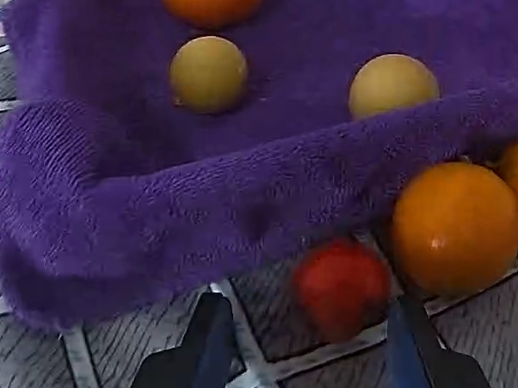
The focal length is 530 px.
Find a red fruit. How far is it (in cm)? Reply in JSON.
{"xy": [341, 285], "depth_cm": 11.6}
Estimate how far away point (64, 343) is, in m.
0.118
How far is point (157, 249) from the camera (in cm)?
11.5
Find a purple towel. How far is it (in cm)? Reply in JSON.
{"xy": [126, 200], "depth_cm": 10.4}
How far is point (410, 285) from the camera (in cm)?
13.5
